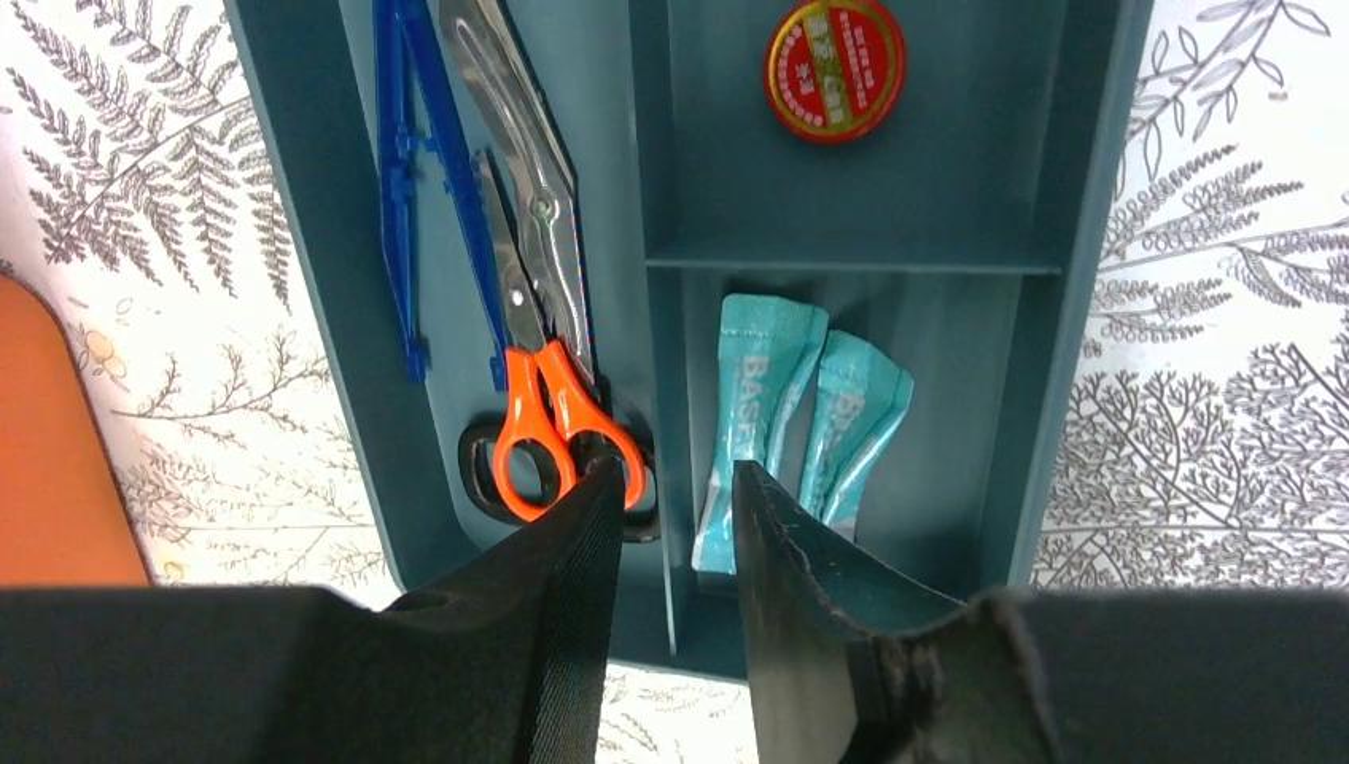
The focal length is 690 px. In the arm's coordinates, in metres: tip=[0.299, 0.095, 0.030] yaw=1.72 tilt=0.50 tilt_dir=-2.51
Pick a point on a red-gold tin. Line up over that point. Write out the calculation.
Red-gold tin: at (835, 64)
Where the gripper would land: (702, 422)
Gap right in the picture ≈ 0.026 m
Gap up in the picture ≈ 0.080 m
Picture right, in the arm's axes = (cos(yaw), sin(yaw)) = (cos(1.72), sin(1.72)) = (-0.149, 0.989)
Picture up, in the arm's axes = (-sin(yaw), cos(yaw)) = (-0.989, -0.149)
Move = gap right * picture right + gap up * picture up = 0.026 * (-0.149, 0.989) + 0.080 * (-0.989, -0.149) = (-0.083, 0.014) m
Goal = tip + move = (0.299, 0.095) + (-0.083, 0.014) = (0.216, 0.109) m
Distance to move = sqrt((-0.083)^2 + 0.014^2) = 0.084 m
Lined up before the move (within 0.02 m)? 0.084 >= 0.02, so no
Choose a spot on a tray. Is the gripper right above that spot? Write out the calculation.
Tray: at (925, 226)
Where the gripper would land: (702, 422)
Gap right in the picture ≈ 0.046 m
Gap up in the picture ≈ 0.050 m
Picture right, in the arm's axes = (cos(yaw), sin(yaw)) = (cos(1.72), sin(1.72)) = (-0.149, 0.989)
Picture up, in the arm's axes = (-sin(yaw), cos(yaw)) = (-0.989, -0.149)
Move = gap right * picture right + gap up * picture up = 0.046 * (-0.149, 0.989) + 0.050 * (-0.989, -0.149) = (-0.056, 0.038) m
Goal = tip + move = (0.299, 0.095) + (-0.056, 0.038) = (0.243, 0.133) m
Distance to move = sqrt((-0.056)^2 + 0.038^2) = 0.068 m
Lined up (within 0.02 m)? 0.068 >= 0.02, so no
